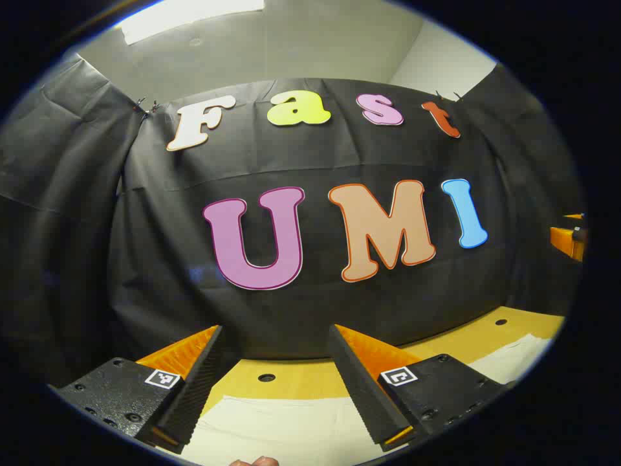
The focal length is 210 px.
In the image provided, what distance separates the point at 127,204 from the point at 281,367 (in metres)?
0.809

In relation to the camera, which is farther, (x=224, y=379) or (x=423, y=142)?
(x=423, y=142)

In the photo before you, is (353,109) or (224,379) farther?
(353,109)

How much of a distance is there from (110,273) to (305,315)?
0.681m

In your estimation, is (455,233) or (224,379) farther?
(455,233)

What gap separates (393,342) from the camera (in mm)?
554

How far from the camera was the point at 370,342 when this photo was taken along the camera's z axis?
0.108 m

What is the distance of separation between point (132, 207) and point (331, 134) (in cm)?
70.7

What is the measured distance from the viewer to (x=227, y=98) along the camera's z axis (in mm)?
560

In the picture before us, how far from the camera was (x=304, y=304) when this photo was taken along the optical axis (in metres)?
0.555

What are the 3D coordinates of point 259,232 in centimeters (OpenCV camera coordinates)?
(-14.0, -0.1, 55.1)

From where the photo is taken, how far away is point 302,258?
55.2cm

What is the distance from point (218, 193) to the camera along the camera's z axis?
0.543 meters

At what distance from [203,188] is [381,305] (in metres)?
0.659

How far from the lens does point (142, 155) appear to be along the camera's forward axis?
1.662 ft

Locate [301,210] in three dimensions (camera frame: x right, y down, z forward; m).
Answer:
(-0.024, -0.068, 0.553)

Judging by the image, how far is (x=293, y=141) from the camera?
1.894 feet

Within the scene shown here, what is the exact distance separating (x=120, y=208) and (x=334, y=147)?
752 mm

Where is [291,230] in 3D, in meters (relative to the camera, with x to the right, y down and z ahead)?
(-0.051, -0.007, 0.550)

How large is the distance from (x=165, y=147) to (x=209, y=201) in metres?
0.307

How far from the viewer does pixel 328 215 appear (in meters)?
0.555
